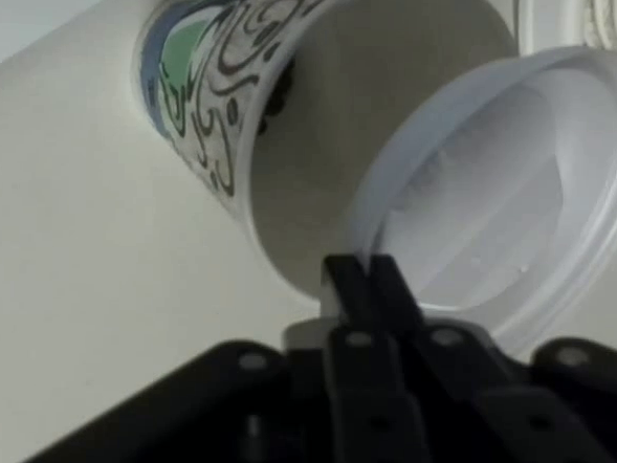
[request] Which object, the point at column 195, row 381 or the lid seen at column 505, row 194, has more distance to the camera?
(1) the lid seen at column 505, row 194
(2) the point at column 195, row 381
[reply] 1
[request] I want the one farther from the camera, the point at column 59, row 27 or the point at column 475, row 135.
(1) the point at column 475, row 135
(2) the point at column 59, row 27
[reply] 2
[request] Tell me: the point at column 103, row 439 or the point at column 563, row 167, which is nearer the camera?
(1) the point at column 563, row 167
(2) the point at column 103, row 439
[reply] 2
